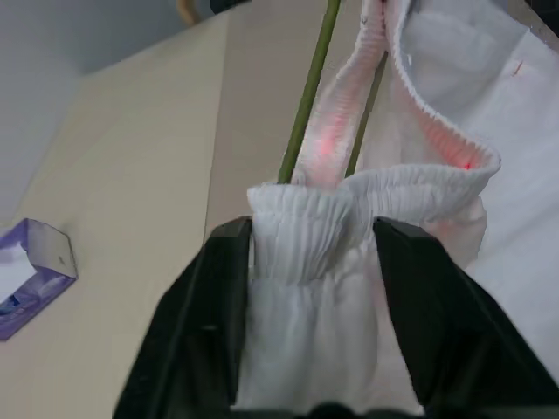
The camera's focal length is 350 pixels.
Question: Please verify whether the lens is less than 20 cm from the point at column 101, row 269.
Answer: no

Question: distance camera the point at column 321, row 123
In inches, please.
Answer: 5.9 in

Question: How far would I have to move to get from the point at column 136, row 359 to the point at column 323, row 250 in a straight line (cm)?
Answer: 4.8 cm

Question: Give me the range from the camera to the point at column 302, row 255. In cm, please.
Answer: 8.6 cm

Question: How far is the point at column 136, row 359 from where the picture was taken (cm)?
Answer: 6.3 cm

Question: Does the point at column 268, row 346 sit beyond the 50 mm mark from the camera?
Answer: yes

